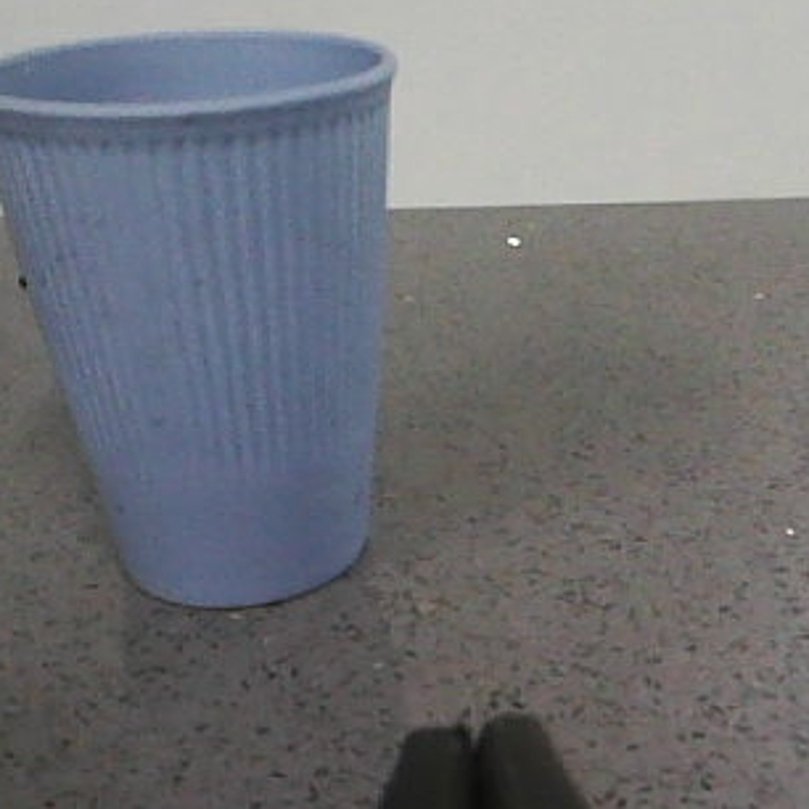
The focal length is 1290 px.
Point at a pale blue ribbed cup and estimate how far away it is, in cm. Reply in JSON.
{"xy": [189, 178], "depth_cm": 21.9}
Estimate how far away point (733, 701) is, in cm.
24.3
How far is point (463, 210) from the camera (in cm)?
53.7
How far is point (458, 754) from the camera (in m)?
0.10
